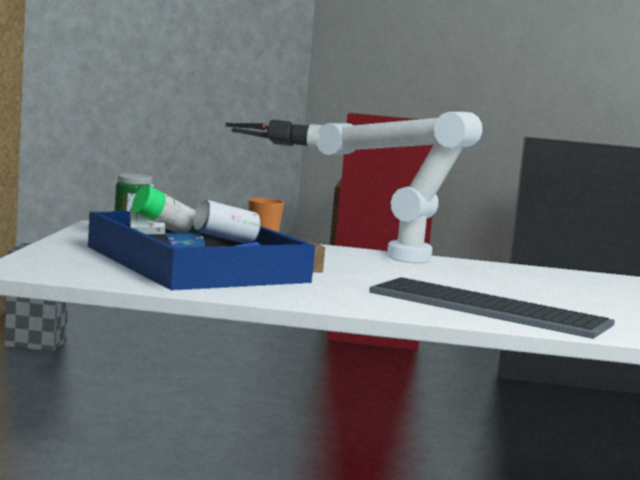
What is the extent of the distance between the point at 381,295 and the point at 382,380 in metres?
1.92

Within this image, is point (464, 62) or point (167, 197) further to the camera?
point (464, 62)

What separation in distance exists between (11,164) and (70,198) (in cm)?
92.0

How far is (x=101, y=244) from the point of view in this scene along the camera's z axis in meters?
2.19

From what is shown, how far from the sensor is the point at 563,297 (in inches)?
85.18

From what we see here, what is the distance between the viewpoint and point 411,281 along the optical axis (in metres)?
2.10

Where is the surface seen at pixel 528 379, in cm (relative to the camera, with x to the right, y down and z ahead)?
(78.1, 52.2, 404.7)

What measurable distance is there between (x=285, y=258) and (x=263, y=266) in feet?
0.16

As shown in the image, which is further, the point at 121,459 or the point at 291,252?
the point at 121,459

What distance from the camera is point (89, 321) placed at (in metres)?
4.36

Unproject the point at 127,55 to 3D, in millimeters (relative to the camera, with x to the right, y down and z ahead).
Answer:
(-929, -890, 5215)

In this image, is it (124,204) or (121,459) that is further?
(121,459)

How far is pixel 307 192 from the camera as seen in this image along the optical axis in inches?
233.94

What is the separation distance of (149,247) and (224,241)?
22.5 cm

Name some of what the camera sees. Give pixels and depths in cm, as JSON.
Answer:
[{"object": "bottle", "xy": [163, 210], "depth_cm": 214.6}, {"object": "keyboard", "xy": [495, 307], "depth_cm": 194.2}]

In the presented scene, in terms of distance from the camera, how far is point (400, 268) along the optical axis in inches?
91.13

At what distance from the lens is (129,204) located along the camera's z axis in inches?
90.75

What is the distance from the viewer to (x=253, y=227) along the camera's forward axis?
2.17 meters
